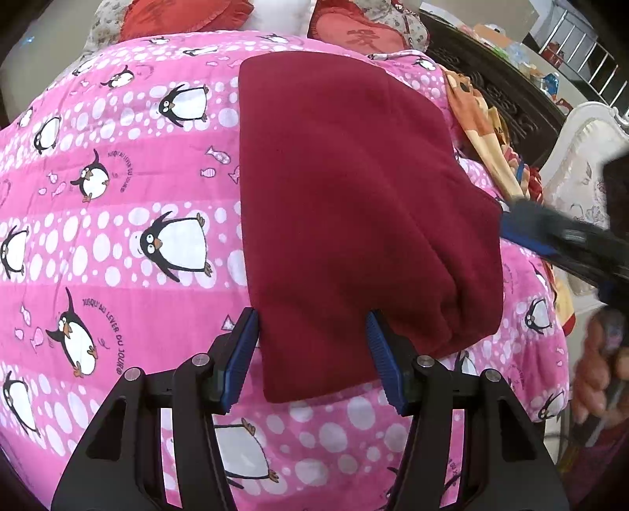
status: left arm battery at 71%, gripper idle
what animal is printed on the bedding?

Penguins

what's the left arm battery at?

The left arm battery is at 71%.

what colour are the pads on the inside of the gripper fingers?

Blue

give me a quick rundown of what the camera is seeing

A folded dark red cloth lies on a pink sheet printed with penguins, with black gripper fingers reaching in from the bottom. Cushions sit at the far edge, and a person's hand and another dark gripper-like device are at the right. Behind them are a white chair and some dark carved furniture.

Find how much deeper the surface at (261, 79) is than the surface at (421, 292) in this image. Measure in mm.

30 mm

